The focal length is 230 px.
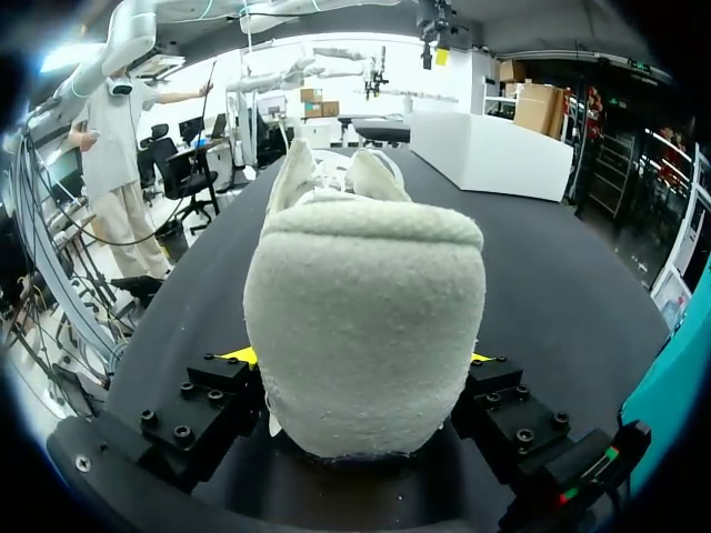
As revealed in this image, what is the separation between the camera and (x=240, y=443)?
3.45 inches

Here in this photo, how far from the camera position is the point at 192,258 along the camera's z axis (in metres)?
0.223

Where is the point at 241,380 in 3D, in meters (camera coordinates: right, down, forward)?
(-0.040, 0.041, 0.068)

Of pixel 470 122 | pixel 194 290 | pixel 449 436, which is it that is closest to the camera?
pixel 449 436

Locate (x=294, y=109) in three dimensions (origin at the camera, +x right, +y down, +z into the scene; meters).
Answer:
(-1.133, -2.795, 3.543)

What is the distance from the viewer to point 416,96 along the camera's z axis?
10.311ft

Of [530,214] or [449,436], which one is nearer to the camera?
[449,436]

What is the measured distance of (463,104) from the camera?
11.090 ft

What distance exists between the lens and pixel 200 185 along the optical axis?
165.2 cm

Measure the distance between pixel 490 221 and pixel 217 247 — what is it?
0.356m

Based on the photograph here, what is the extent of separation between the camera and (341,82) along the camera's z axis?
3.195 m

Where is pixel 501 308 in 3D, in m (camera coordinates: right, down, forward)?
(0.120, 0.038, 0.166)

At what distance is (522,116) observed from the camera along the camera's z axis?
223.1 cm

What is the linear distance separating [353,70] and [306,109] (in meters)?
2.144

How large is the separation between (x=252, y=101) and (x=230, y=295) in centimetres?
219.2

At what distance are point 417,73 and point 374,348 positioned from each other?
455.5 centimetres

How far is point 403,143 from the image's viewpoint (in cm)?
144.3

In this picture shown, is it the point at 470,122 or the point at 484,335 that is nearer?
the point at 484,335

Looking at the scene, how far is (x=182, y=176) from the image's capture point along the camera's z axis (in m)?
1.598

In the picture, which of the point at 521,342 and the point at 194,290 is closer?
the point at 521,342

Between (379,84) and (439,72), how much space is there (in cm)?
309.7

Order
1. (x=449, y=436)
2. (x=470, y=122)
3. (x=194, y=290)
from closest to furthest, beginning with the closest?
(x=449, y=436) < (x=194, y=290) < (x=470, y=122)

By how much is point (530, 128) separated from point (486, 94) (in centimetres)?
196.6
